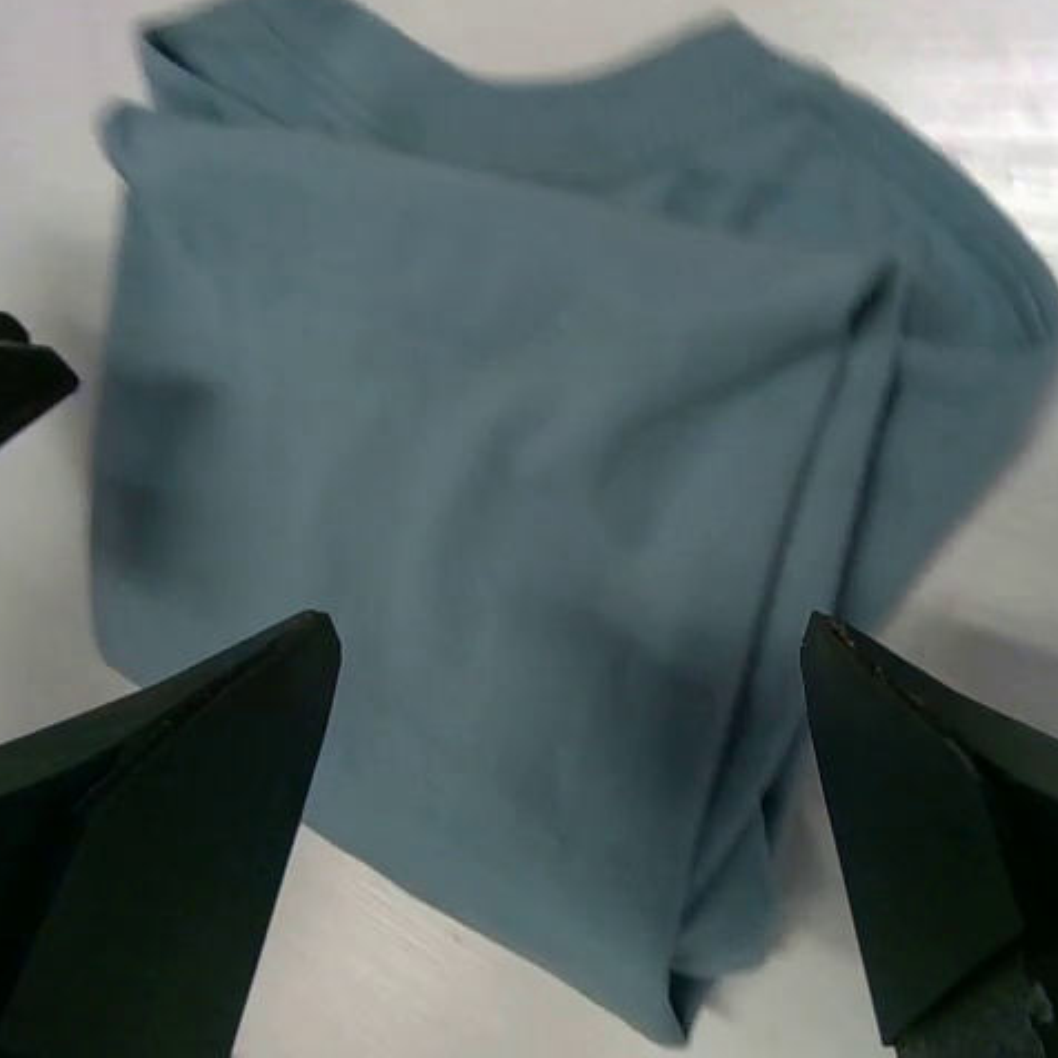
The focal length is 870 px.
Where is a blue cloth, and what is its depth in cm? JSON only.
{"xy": [567, 385], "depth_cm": 24.2}
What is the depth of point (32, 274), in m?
0.373
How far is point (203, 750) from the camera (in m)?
0.100
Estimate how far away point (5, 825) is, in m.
0.067
